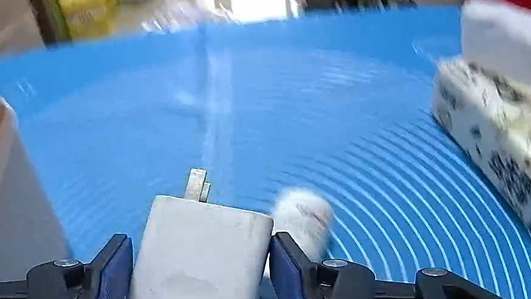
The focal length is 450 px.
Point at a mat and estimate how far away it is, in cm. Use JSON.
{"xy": [385, 139], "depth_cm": 33.0}
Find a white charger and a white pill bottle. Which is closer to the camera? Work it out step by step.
White charger: at (198, 277), depth ≈ 12.0 cm
White pill bottle: at (303, 214), depth ≈ 25.0 cm
Comparison: 12.0 < 25.0
Closer to the camera: white charger
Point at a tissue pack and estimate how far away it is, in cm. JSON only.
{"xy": [525, 126], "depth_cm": 24.1}
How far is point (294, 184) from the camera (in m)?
0.315
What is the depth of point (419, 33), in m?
0.435
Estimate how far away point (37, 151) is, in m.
0.394
